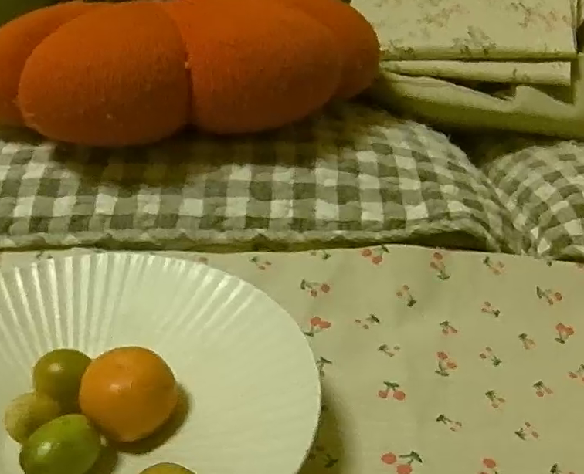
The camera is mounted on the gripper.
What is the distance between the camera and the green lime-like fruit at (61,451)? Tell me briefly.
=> Estimated at 19.9 cm.
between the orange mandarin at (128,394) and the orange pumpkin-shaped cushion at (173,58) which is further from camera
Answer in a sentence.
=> It would be the orange pumpkin-shaped cushion.
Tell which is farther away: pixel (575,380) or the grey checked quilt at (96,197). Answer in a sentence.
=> The grey checked quilt at (96,197) is deeper.
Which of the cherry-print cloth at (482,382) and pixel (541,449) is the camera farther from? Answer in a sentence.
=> The cherry-print cloth at (482,382), it's more distant.
